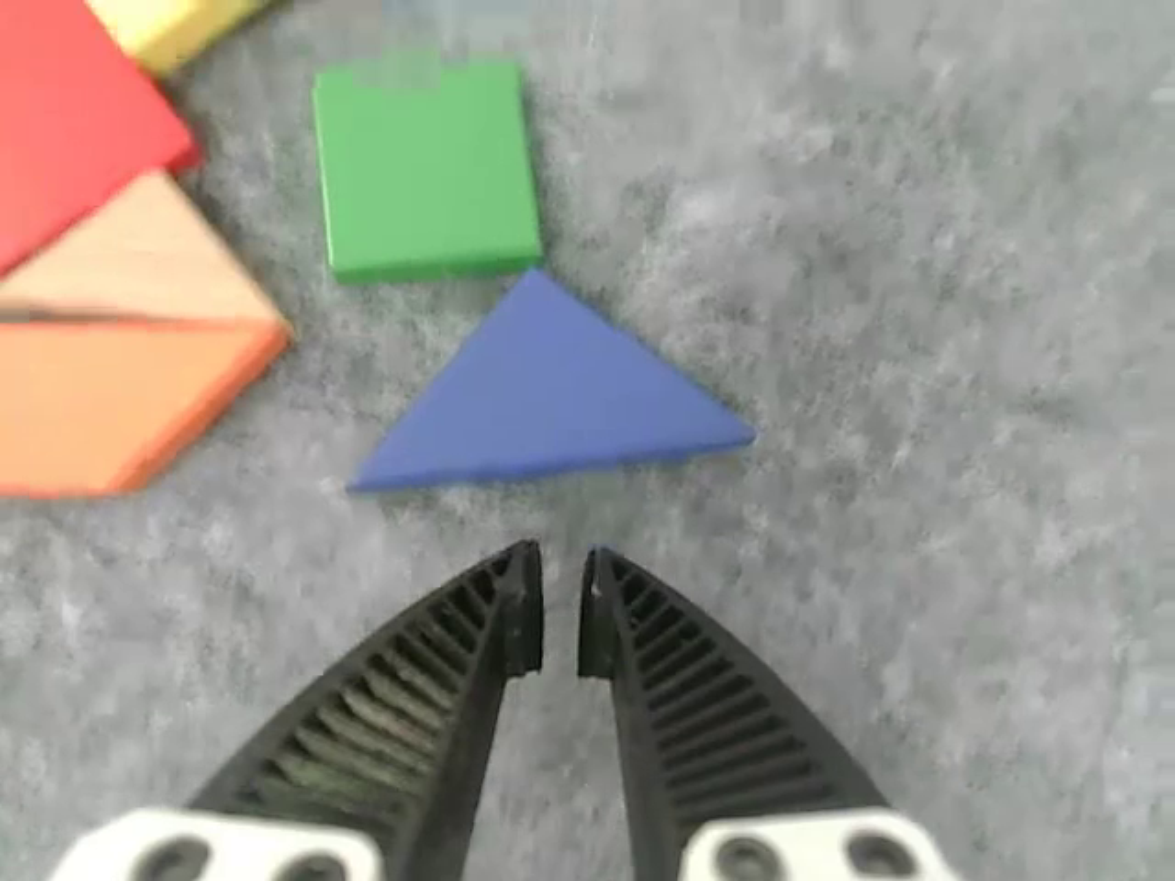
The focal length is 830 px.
The width across the green square seen at (423, 142) works out to 3.5 centimeters.
The camera sees the blue triangle seen at (548, 393) at a depth of 13.5 centimeters.
Straight-line distance, the tan triangle seen at (144, 257) to the green square seen at (423, 142): 5.0 centimeters.
